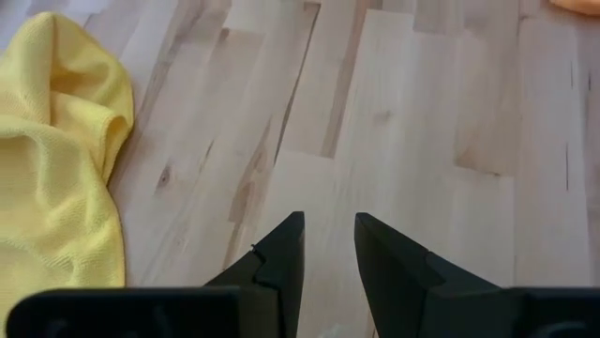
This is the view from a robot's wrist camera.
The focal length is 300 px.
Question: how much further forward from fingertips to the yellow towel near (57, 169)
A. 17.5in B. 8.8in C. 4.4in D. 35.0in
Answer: C

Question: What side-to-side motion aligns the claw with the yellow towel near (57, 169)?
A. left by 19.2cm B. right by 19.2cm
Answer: A

